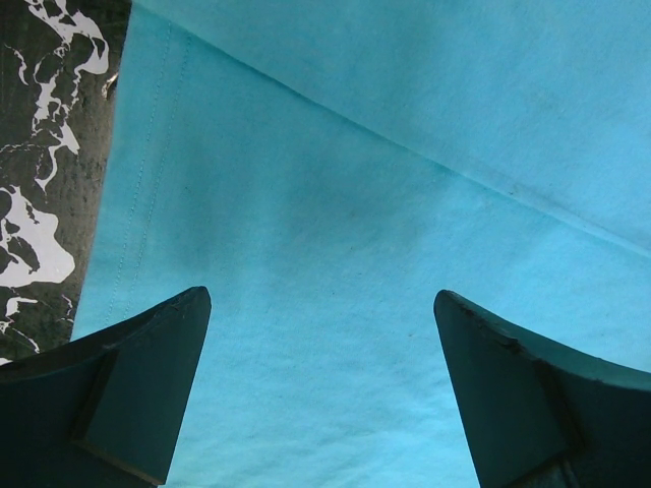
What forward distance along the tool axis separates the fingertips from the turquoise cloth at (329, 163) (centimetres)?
Roughly 4.2 cm.
